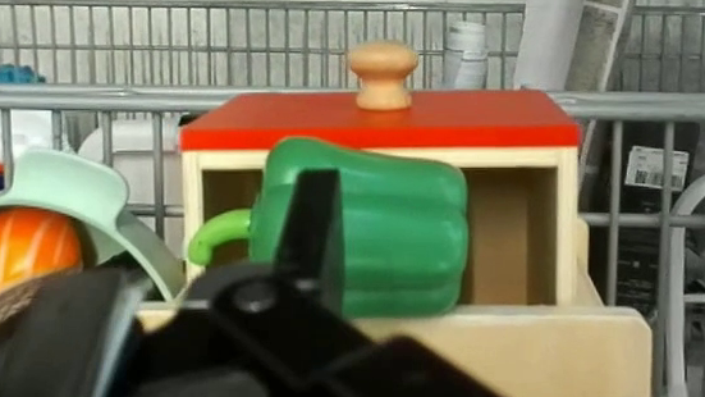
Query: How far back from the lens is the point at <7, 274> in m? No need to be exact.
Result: 0.34
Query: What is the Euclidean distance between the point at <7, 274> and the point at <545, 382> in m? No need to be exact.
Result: 0.19
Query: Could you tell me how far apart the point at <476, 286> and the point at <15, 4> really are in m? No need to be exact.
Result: 0.81
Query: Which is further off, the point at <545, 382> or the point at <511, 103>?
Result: point at <511, 103>
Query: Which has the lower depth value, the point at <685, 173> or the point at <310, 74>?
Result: point at <685, 173>
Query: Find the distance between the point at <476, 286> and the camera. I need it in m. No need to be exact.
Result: 0.29
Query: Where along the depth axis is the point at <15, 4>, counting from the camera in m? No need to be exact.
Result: 0.97
